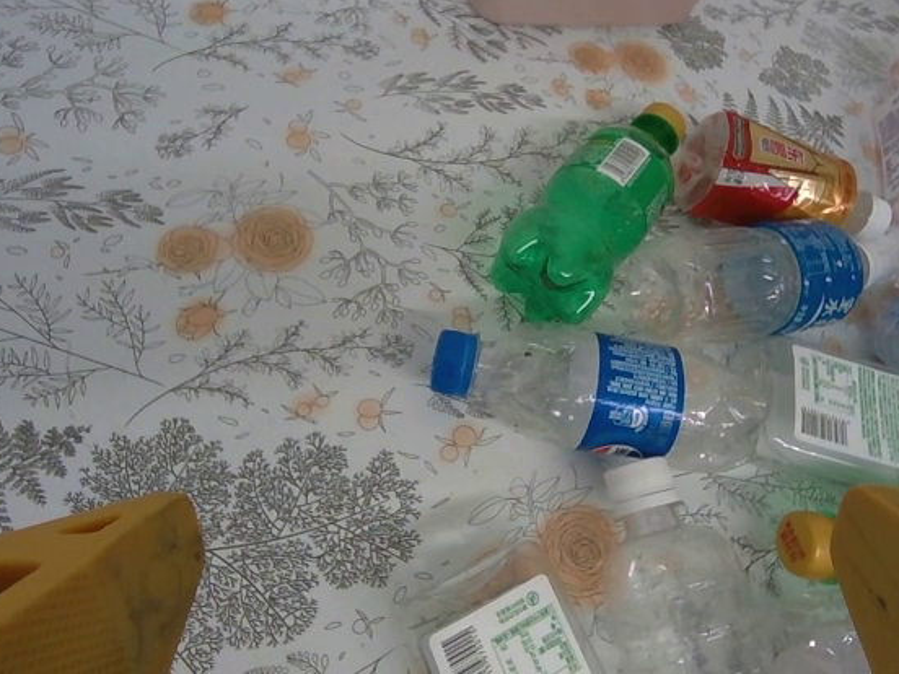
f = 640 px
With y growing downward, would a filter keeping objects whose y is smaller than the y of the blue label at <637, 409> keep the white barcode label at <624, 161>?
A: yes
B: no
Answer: A
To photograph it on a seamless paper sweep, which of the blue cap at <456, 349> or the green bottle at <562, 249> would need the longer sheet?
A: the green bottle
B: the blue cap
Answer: A
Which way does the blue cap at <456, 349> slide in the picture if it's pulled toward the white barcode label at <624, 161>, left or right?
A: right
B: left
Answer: A
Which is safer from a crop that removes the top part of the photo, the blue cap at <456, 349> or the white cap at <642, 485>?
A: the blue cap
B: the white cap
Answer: B
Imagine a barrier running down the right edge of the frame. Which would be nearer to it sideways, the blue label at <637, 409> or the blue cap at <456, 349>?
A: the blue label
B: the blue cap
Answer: A
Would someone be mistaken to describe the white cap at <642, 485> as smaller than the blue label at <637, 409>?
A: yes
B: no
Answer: B
